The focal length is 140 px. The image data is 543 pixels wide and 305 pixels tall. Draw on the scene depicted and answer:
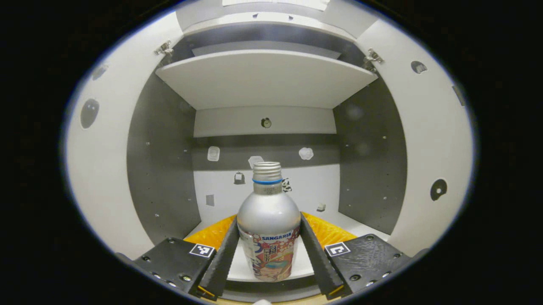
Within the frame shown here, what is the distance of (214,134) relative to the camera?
39.0 centimetres

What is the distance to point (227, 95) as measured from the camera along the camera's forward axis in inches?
12.84

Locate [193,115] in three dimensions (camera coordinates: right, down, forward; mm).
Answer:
(-250, -144, 370)

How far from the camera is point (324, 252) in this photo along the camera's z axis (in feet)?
0.212

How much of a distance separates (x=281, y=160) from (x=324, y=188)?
185 mm

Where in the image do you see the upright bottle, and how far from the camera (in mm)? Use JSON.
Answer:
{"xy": [269, 220], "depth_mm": 95}

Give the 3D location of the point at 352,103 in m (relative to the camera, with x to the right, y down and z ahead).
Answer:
(0.242, -0.170, 0.322)

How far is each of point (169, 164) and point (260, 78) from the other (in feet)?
0.987

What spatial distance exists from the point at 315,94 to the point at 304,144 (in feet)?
0.588

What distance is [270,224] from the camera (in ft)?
0.307

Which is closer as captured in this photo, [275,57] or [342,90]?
[275,57]

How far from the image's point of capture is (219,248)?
74mm

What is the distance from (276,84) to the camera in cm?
28.9

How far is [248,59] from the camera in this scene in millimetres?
186

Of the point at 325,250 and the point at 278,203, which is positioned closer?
the point at 325,250

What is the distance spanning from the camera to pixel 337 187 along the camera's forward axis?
0.423 m

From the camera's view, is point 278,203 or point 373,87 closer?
point 278,203

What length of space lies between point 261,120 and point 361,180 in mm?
362
